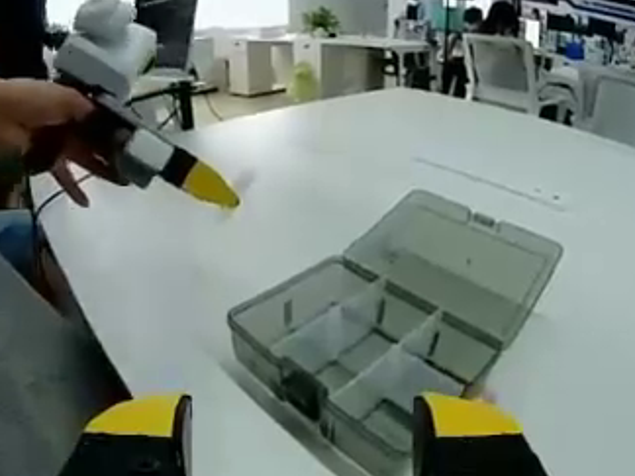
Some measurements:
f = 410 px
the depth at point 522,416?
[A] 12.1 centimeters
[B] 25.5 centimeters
[B] 25.5 centimeters
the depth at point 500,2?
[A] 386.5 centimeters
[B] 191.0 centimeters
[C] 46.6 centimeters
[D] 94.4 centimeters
[B] 191.0 centimeters
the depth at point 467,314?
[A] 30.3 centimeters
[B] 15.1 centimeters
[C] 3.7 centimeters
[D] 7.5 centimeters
[A] 30.3 centimeters
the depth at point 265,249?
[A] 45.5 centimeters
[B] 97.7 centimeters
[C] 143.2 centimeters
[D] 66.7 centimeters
[A] 45.5 centimeters
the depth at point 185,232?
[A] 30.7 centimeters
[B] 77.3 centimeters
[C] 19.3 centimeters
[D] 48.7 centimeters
[D] 48.7 centimeters
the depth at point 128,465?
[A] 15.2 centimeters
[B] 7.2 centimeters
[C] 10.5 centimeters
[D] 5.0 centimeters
[B] 7.2 centimeters
